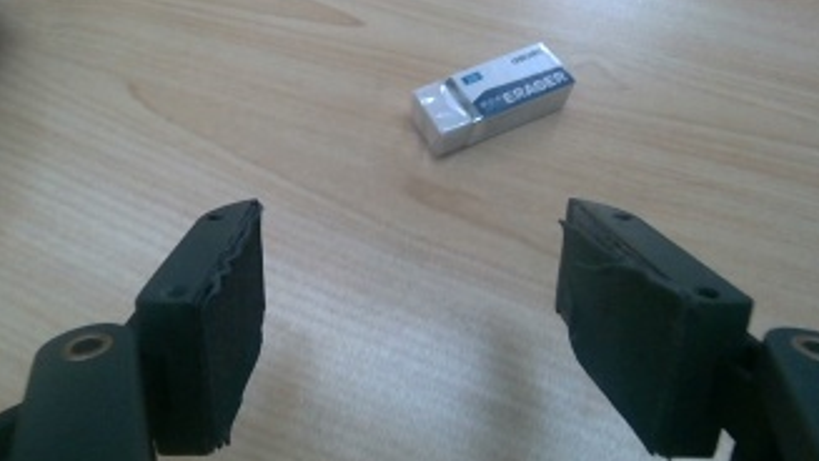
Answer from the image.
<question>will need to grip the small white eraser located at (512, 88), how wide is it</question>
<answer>1.9 centimeters</answer>
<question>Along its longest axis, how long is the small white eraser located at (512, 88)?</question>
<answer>4.4 centimeters</answer>
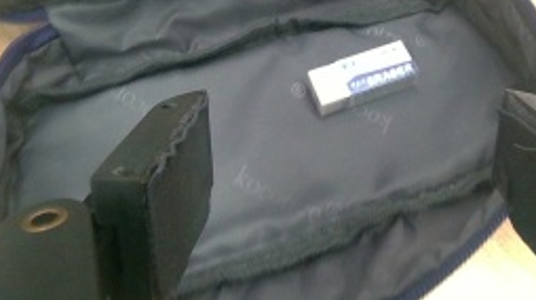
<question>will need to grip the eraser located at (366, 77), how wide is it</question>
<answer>1.9 centimeters</answer>
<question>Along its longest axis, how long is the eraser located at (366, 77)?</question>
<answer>4.4 centimeters</answer>
